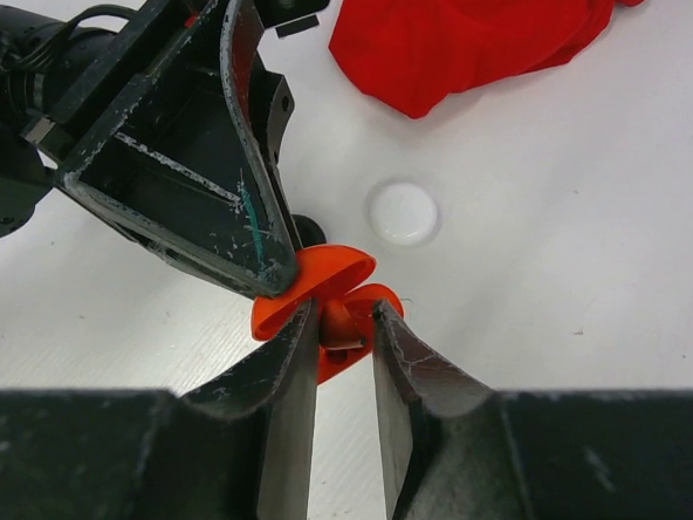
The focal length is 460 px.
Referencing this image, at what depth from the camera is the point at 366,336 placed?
15.3 cm

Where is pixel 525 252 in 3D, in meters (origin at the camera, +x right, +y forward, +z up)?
(0.133, 0.337, 0.006)

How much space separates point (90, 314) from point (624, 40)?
1.593 feet

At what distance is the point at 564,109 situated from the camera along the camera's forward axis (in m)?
0.365

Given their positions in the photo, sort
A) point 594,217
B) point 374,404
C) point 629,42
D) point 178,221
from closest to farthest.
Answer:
point 178,221 < point 374,404 < point 594,217 < point 629,42

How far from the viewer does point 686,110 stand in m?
0.358

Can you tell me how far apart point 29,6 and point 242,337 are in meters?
0.380

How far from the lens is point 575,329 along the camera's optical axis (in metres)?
0.321

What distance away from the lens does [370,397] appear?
31.8 cm

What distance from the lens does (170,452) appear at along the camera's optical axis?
3.3 centimetres

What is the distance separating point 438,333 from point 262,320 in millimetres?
206

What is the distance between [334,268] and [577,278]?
0.252 metres

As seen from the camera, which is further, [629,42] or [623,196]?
[629,42]

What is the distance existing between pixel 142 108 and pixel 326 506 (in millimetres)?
266

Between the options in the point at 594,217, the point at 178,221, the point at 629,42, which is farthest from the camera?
the point at 629,42

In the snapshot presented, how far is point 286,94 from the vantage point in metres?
0.217

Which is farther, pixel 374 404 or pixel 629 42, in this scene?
pixel 629 42

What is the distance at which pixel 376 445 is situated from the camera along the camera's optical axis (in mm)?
310

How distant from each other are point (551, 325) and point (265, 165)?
0.250m

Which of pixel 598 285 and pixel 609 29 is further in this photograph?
pixel 609 29

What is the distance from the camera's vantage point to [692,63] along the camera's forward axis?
14.47 inches

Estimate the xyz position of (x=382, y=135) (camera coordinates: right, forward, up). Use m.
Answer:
(0.029, 0.369, 0.101)

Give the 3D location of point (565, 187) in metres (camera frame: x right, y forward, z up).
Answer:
(0.169, 0.348, 0.056)
